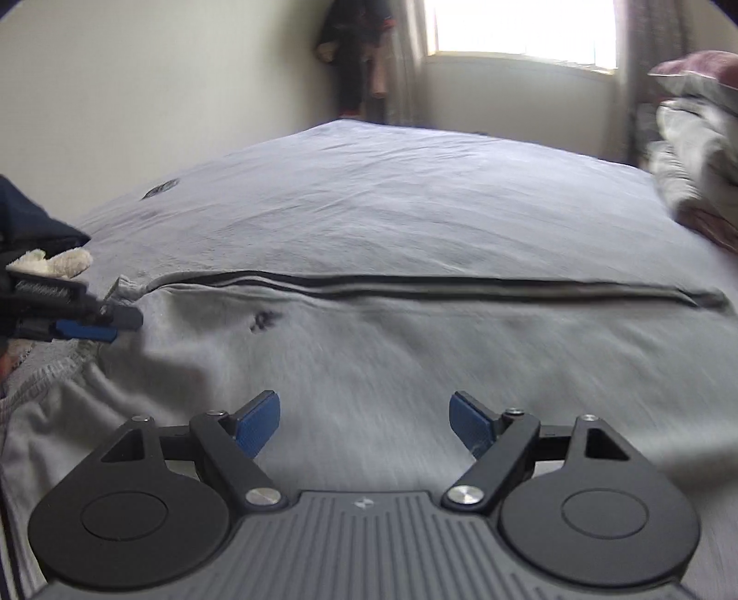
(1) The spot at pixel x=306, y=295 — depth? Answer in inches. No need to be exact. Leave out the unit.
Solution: 12
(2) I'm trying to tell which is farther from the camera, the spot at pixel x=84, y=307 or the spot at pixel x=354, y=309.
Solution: spot at pixel x=354, y=309
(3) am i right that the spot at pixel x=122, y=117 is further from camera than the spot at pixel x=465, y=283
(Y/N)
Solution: Y
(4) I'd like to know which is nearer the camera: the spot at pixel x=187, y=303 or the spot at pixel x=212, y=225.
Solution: spot at pixel x=187, y=303
